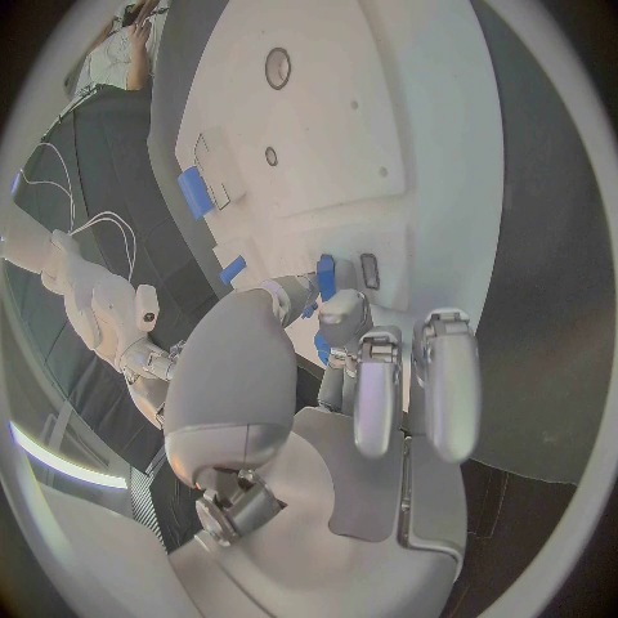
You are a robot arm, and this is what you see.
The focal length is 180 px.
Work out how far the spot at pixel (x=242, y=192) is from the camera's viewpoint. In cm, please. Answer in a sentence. The spot at pixel (x=242, y=192) sits 15.5 centimetres from the camera.
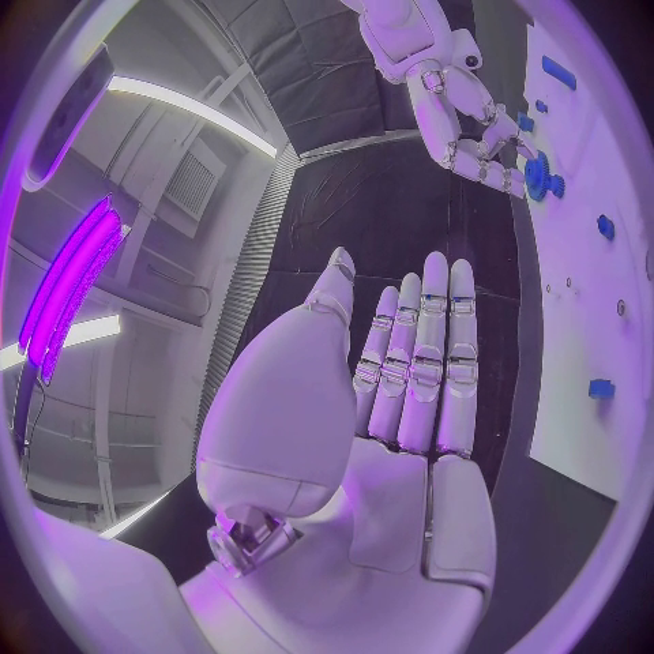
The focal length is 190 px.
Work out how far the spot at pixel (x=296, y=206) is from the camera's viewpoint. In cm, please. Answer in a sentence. The spot at pixel (x=296, y=206) sits 113.1 centimetres from the camera.
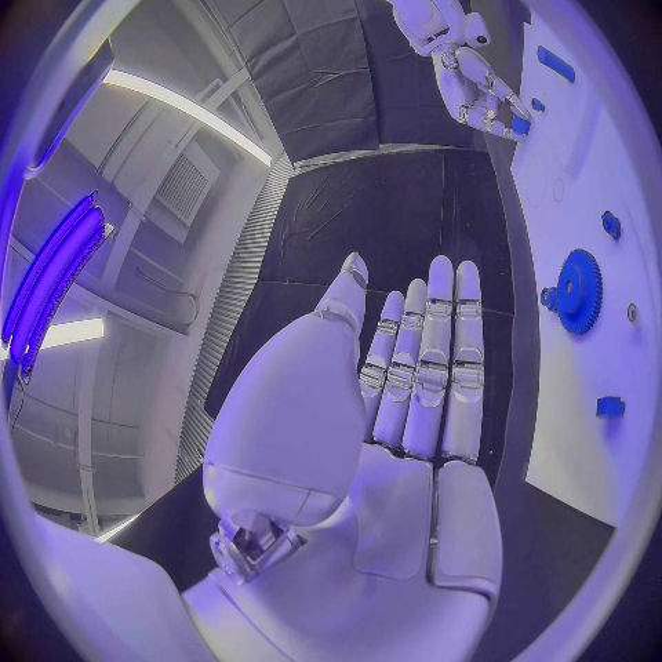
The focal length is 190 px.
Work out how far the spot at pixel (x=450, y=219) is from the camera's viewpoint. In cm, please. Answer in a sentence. The spot at pixel (x=450, y=219) sits 68.7 centimetres from the camera.
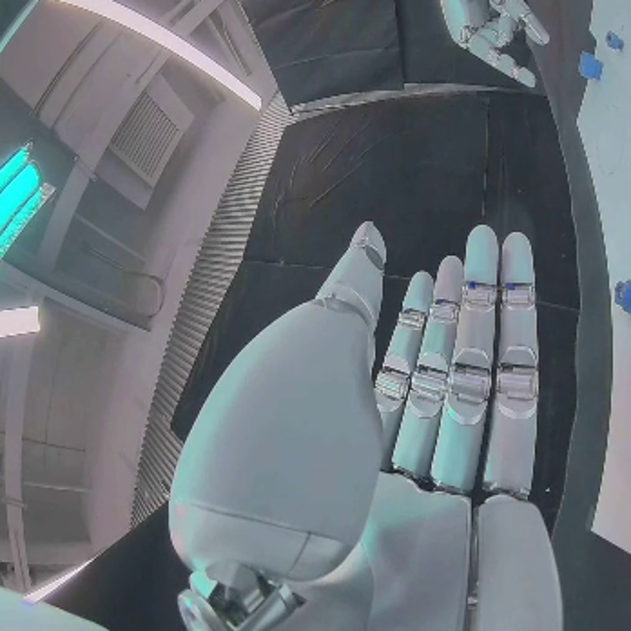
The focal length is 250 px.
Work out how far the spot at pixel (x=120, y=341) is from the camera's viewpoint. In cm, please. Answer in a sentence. The spot at pixel (x=120, y=341) sits 143.7 centimetres from the camera.
